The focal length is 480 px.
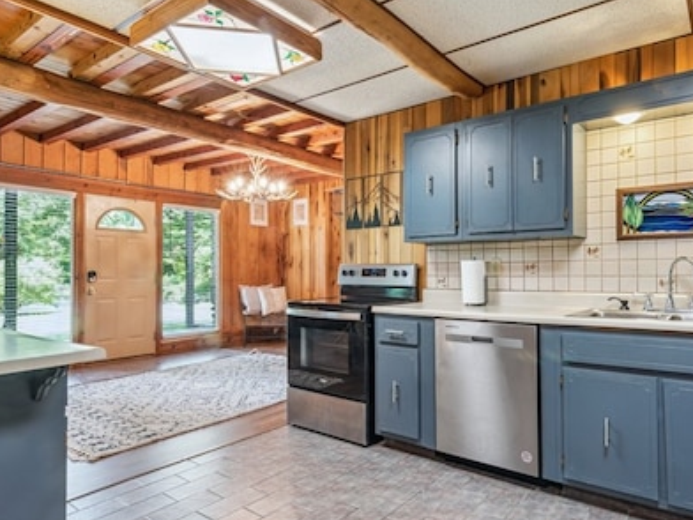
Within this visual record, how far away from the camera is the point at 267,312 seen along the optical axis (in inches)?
298

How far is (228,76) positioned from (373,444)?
2.47 m

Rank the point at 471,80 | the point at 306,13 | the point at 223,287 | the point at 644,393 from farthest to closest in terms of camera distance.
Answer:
the point at 223,287 > the point at 471,80 > the point at 306,13 > the point at 644,393

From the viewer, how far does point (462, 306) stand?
10.2 feet

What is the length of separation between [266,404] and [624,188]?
3.21m

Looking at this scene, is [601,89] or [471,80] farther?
[471,80]

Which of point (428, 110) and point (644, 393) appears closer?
point (644, 393)

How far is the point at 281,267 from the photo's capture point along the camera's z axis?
8.51 m

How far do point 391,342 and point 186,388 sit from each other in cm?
265

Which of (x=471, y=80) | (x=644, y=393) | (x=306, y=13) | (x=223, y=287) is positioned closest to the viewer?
(x=644, y=393)

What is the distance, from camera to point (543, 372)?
2343mm

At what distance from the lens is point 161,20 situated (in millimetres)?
2391

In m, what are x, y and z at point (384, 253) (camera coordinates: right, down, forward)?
(0.33, -0.05, 3.85)

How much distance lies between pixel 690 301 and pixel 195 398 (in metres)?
3.89

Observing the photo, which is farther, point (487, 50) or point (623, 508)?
point (487, 50)

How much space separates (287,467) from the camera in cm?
283

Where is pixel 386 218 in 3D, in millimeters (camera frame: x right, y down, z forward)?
(341, -328, 3834)

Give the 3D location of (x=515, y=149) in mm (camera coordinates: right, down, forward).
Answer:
(1047, -675, 2855)

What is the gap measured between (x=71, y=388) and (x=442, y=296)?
12.2ft

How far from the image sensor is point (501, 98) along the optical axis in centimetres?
319

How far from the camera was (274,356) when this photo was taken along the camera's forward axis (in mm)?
6514

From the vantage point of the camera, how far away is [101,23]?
2747 millimetres

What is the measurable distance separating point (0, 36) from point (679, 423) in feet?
15.0
